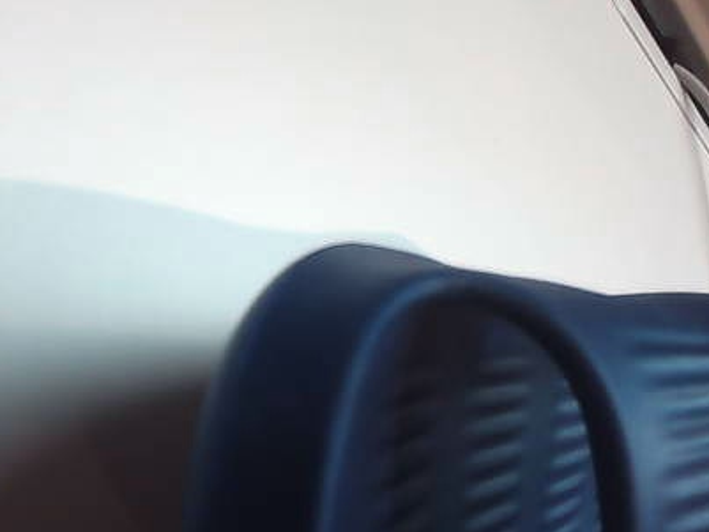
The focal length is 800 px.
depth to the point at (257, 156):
0.186 m.
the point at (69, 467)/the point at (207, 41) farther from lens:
The point at (207, 41).
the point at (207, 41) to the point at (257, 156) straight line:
0.027 m.
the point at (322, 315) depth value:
0.100 m.
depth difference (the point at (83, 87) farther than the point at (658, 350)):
0.045 m.
